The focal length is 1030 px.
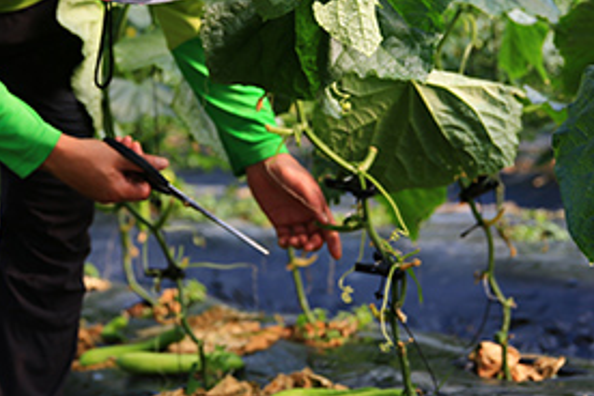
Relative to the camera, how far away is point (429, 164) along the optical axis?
2032 mm

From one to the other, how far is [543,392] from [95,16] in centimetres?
125

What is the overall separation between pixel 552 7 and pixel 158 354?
1.35m

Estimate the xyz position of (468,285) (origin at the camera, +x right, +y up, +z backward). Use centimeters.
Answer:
(60, -30, -371)

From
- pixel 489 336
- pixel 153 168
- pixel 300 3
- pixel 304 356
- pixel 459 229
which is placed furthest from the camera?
pixel 459 229

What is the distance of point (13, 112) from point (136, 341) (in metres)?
1.34

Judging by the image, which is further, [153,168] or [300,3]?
[153,168]

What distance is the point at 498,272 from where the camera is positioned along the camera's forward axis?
3.67 meters

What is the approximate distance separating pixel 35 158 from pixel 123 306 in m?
1.72

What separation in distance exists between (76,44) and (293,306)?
1.96 meters

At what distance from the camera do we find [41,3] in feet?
7.11

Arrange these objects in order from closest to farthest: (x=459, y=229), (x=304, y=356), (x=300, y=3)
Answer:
1. (x=300, y=3)
2. (x=304, y=356)
3. (x=459, y=229)

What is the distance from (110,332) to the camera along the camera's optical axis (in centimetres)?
312

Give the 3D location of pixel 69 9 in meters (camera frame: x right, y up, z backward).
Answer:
(-0.48, 0.40, -2.16)

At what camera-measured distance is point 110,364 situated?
9.37 ft

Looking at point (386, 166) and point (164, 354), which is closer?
point (386, 166)

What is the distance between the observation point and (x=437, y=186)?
211 centimetres

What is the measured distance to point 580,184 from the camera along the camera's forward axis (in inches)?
54.9

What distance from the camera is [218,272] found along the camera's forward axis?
14.1 feet

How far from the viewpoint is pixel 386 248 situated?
1.96m

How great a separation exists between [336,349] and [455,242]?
1624 millimetres

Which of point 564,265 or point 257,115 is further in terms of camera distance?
point 564,265

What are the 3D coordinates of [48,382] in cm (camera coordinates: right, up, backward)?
(-55, -41, -230)
